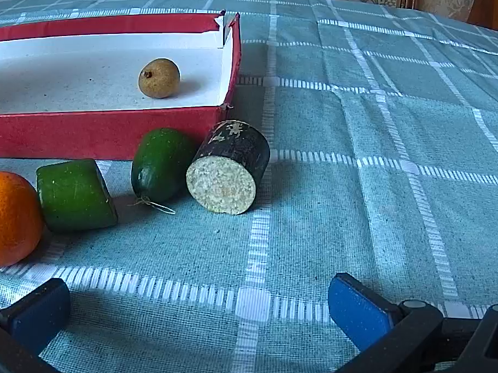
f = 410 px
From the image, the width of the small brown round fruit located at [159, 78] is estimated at 30 millimeters.
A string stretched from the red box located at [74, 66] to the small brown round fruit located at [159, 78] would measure 113 millimeters.
